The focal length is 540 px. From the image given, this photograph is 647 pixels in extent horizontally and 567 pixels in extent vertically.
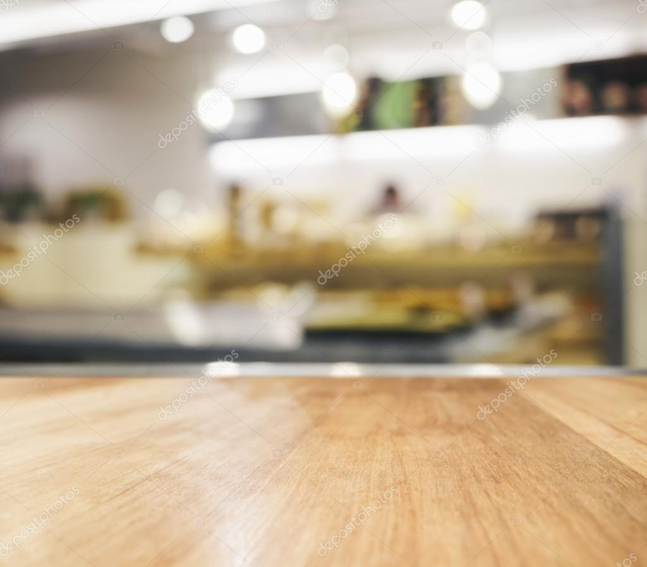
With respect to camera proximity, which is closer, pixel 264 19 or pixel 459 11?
pixel 459 11

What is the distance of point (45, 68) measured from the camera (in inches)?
176

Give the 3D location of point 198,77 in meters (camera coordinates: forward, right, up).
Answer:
(4.12, -0.96, 1.57)

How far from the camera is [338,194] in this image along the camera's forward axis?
3873 millimetres

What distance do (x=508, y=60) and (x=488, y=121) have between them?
0.44m

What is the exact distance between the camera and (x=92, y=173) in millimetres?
4398

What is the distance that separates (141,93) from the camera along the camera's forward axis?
4.22 m

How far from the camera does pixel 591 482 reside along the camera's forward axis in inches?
13.8

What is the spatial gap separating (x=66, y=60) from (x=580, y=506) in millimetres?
5085

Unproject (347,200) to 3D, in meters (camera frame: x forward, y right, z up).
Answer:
(3.86, 0.17, 0.59)

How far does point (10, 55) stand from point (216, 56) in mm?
1709

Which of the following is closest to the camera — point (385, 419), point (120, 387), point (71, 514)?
point (71, 514)

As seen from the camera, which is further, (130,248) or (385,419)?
(130,248)

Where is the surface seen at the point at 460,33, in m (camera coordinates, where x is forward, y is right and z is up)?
(3.51, 0.89, 1.63)

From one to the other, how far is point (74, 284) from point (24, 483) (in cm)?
457

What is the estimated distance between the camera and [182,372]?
2.72 ft

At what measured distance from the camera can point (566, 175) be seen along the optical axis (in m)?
3.55

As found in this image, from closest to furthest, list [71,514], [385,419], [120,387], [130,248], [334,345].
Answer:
[71,514] < [385,419] < [120,387] < [334,345] < [130,248]

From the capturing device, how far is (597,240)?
3.03 metres

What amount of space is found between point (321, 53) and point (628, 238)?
237 cm

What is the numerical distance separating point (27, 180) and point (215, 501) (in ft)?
16.1

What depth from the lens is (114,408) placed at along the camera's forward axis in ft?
1.95

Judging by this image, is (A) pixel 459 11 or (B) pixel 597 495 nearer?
(B) pixel 597 495
